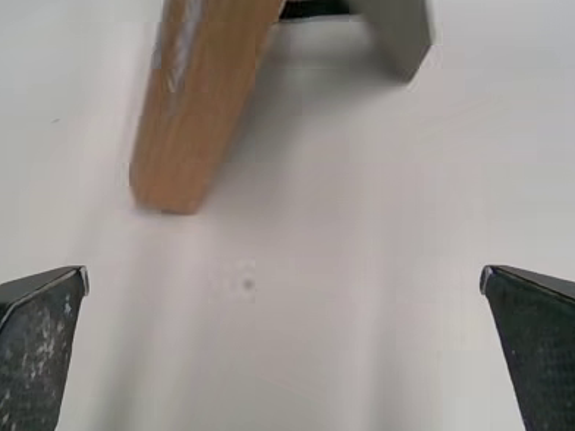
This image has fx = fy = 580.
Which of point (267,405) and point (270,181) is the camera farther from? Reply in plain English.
The more distant is point (270,181).

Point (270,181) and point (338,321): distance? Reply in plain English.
Estimated: 0.060m.

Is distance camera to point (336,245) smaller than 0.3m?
yes

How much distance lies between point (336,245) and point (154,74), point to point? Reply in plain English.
About 0.081m, straight-line.

